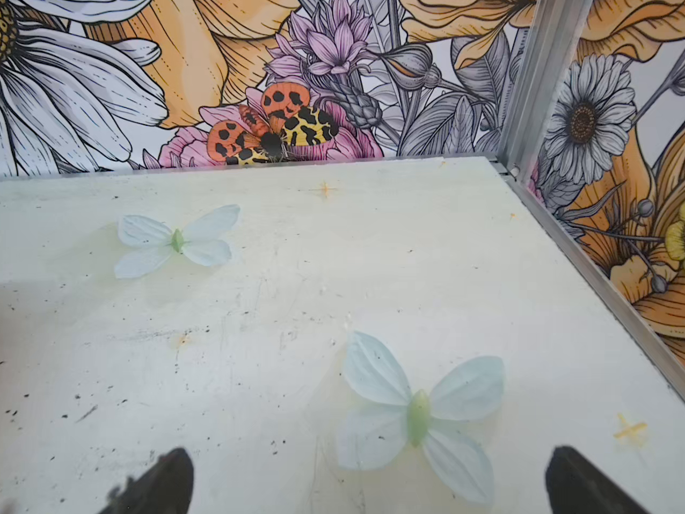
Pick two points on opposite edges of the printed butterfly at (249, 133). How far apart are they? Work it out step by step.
Actual size ≈ 13.5 cm
Opposite edges: (207, 151), (313, 107)
Size in pixels = √((313 − 207)² + (151 − 107)²) = 115 px
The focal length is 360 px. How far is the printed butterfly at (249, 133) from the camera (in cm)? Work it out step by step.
Distance from the camera = focal length × actual size / size in pixels = 360 × 13.5 / 115 = 42.3 cm
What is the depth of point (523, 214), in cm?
36.4
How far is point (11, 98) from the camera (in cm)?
36.3
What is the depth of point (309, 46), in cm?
38.0
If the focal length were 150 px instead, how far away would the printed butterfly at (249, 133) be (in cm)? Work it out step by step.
Distance from the camera = focal length × actual size / size in pixels = 150 × 13.5 / 115 = 17.6 cm
